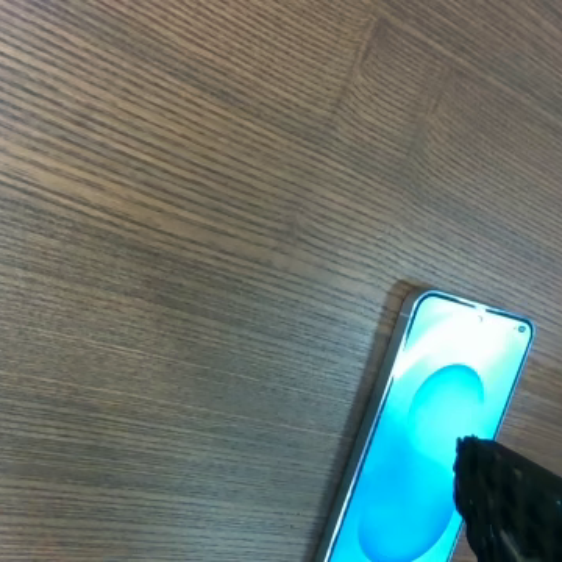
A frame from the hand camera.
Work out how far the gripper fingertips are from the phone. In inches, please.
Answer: 5.9 inches
